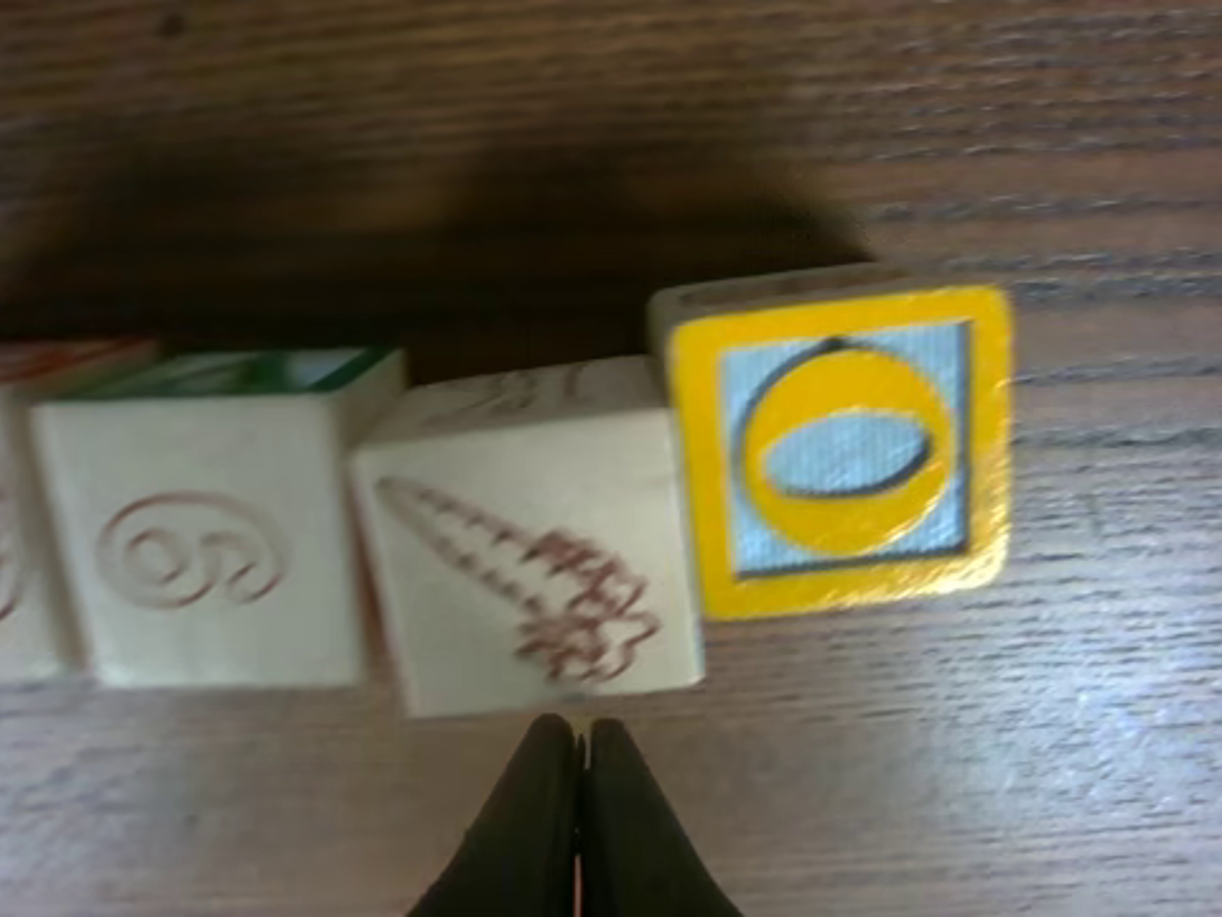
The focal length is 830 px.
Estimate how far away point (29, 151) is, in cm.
10.0
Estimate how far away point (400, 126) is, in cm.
9.8
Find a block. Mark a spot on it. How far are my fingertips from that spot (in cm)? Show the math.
Where the fingertips would meet: at (573, 759), depth ≈ 9.5 cm
Block: at (512, 469), depth ≈ 7.5 cm
Ahead = object depth - fingertip depth = 7.5 - 9.5 = -2.0 cm
Right of the fingertips ≈ -0.5 cm
Down from the fingertips ≈ -3.4 cm
Distance = √(ahead² + right² + down²) = √((-2.0)² + (-0.5)² + (-3.4)²) = 4.0 cm
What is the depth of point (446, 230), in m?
0.10
